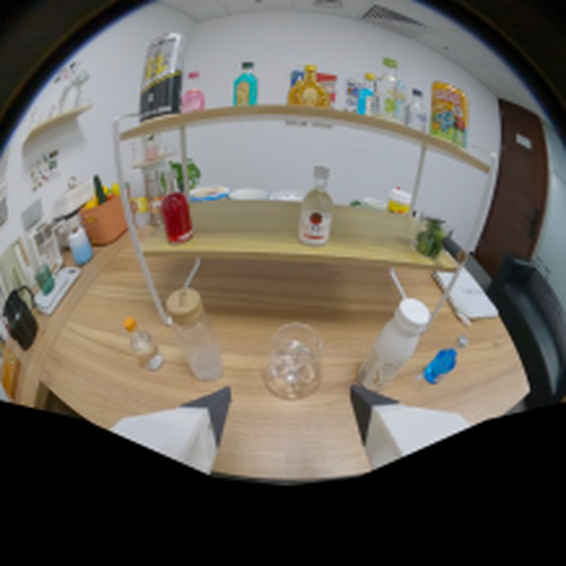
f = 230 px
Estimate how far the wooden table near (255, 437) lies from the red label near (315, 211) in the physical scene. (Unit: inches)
~11.4 in
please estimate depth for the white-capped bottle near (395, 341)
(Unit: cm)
~22.3 cm
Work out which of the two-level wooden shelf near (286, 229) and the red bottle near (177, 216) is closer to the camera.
The red bottle
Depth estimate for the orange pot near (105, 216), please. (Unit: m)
~0.538 m
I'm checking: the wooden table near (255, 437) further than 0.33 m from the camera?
No
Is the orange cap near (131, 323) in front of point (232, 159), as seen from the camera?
Yes
